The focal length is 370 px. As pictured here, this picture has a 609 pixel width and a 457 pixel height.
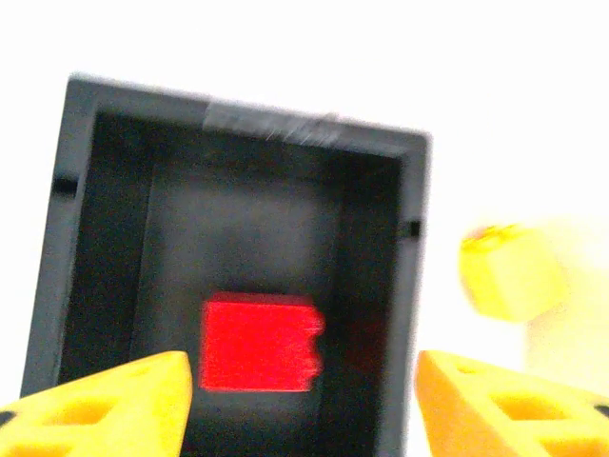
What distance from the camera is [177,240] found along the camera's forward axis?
19.0cm

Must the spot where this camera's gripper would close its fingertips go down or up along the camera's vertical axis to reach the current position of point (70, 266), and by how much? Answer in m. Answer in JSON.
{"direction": "up", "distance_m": 0.024}

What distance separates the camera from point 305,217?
20.1cm

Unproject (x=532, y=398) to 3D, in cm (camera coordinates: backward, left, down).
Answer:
(-7.0, -4.4, 3.2)

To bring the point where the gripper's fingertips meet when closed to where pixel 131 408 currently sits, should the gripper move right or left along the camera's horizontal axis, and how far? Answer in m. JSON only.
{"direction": "left", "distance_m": 0.030}

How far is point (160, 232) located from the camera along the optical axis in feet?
0.620

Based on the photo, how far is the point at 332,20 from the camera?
212 mm

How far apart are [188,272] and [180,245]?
15 millimetres

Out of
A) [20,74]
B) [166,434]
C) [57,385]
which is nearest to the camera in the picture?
[166,434]

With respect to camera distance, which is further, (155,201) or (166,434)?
(155,201)

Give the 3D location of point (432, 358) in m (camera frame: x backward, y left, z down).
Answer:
(-0.083, -0.030, 0.029)

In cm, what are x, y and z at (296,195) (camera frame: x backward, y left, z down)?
(-20.1, 0.1, -1.8)

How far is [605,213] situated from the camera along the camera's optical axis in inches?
7.05

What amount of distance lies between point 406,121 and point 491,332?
0.438ft

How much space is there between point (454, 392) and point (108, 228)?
0.409ft

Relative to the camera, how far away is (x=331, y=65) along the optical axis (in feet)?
0.693

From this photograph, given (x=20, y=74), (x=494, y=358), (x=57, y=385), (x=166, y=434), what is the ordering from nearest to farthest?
(x=166, y=434) → (x=57, y=385) → (x=20, y=74) → (x=494, y=358)

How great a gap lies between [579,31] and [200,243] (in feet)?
0.892

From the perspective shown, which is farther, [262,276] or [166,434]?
[262,276]

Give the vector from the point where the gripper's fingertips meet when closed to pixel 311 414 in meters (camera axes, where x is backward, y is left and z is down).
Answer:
(-0.104, -0.006, 0.063)

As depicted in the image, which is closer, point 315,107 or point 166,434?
point 166,434

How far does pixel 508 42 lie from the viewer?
230 mm

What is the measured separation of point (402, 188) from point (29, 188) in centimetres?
17.7

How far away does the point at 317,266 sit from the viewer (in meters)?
0.201

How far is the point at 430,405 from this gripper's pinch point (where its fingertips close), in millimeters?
31

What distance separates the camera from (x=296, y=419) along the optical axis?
0.643 feet

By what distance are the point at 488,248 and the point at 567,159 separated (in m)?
0.099
